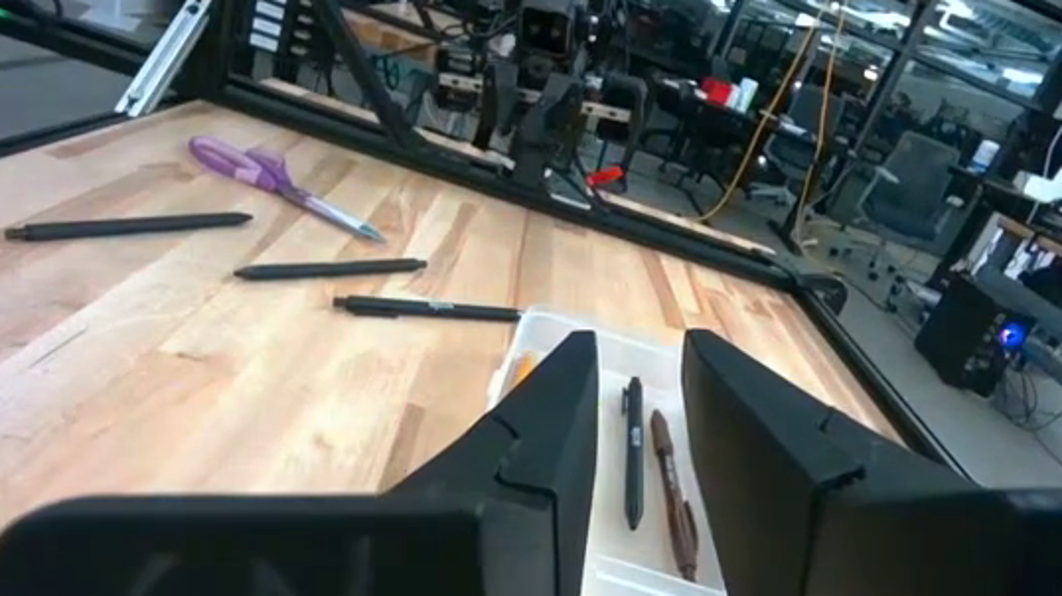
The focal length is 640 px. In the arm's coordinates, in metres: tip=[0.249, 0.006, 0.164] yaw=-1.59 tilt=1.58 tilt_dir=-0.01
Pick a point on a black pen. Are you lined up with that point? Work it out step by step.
Black pen: at (632, 393)
Spot straight below the gripper: below the picture
Offset right in the picture ≈ 0.074 m
Offset up in the picture ≈ 0.294 m
Picture right, in the arm's axes = (cos(yaw), sin(yaw)) = (cos(-1.59), sin(-1.59)) = (-0.019, -1.000)
Picture up, in the arm's axes = (-sin(yaw), cos(yaw)) = (1.000, -0.019)
Move = offset right · picture right + offset up · picture up = 0.074 · (-0.019, -1.000) + 0.294 · (1.000, -0.019) = (0.293, -0.080) m
New position = tip + move = (0.249, 0.006) + (0.293, -0.080) = (0.542, -0.074) m
Distance to move = √(0.293² + (-0.080)²) = 0.304 m
Lined up (within 0.02 m)? 0.304 ≥ 0.02, so no
